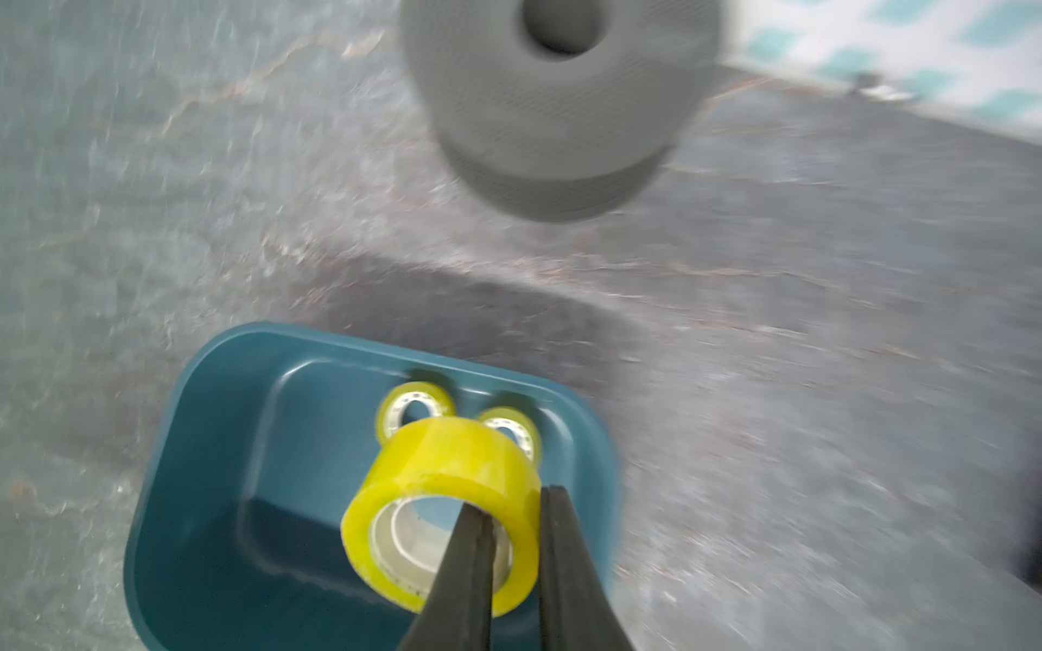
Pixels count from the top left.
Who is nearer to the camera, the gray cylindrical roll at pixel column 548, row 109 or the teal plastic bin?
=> gray cylindrical roll
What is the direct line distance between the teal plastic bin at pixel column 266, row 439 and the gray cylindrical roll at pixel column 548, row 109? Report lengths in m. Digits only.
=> 0.276
